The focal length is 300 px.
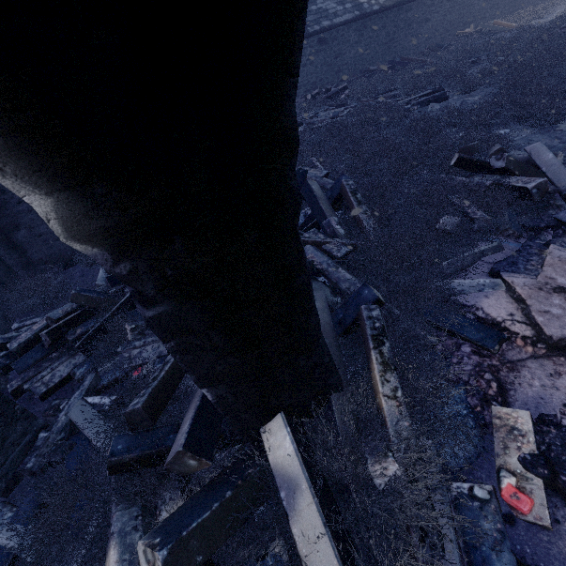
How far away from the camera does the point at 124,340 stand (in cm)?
386

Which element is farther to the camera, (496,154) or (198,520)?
(496,154)

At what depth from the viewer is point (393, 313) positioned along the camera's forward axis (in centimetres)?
289

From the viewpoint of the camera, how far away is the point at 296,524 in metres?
1.67

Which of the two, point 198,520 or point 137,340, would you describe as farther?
point 137,340

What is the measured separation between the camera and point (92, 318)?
4.18m

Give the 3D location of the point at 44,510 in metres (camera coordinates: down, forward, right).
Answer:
(1.67, 2.19, -1.76)

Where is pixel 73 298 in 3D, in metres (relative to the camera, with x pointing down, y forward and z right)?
(0.21, 4.15, -2.91)

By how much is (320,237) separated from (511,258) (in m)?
2.08

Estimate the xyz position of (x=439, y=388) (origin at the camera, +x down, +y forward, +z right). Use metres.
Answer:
(0.78, 2.23, 1.16)

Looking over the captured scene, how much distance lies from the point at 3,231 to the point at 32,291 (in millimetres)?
1602

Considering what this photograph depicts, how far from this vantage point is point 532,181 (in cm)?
352

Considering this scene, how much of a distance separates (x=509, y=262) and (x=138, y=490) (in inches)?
152

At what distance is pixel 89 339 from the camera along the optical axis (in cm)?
378

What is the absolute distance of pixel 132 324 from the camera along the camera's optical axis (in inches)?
150

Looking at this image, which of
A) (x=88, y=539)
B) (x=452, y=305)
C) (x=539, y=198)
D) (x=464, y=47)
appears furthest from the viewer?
(x=464, y=47)

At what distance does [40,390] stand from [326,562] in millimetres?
3744

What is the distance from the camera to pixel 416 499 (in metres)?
1.65

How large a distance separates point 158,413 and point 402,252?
2927 mm

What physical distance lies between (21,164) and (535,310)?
3295 millimetres

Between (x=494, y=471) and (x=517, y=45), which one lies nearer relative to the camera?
(x=494, y=471)

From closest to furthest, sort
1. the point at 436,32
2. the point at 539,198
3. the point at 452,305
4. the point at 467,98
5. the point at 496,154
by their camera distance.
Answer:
the point at 452,305 → the point at 539,198 → the point at 496,154 → the point at 467,98 → the point at 436,32

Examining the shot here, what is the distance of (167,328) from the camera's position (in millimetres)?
1442
